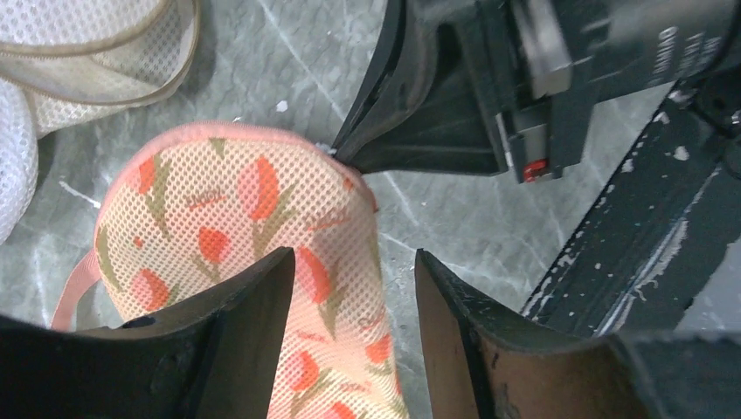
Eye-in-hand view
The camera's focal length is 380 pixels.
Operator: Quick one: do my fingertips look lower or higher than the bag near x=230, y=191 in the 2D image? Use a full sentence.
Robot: The fingertips are lower in the 2D image.
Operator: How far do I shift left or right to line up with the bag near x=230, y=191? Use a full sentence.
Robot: The TCP must translate sideways to align with the bag near x=230, y=191, by 5.9 cm to the left.
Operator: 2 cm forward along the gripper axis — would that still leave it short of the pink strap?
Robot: Yes
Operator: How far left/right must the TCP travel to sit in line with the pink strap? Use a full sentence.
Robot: The lateral offset of the pink strap from the gripper fingertips is 18.0 cm to the left.
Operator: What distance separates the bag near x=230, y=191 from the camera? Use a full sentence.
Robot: The estimated depth of the bag near x=230, y=191 from the camera is 17.5 cm.
